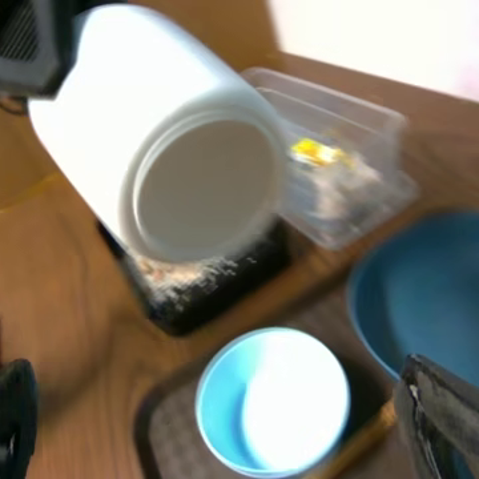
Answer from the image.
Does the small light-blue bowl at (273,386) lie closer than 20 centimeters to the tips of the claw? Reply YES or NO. NO
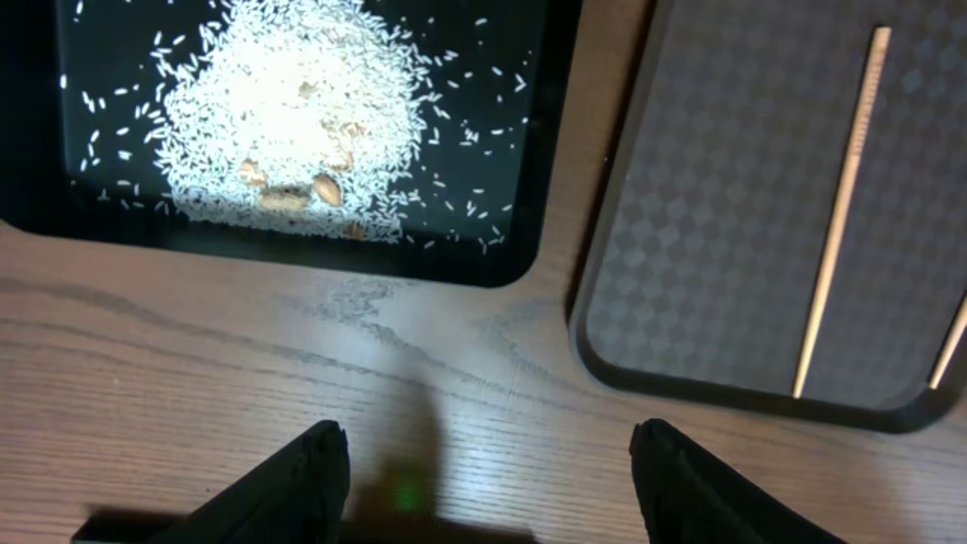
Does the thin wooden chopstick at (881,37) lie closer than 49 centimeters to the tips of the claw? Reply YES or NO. YES
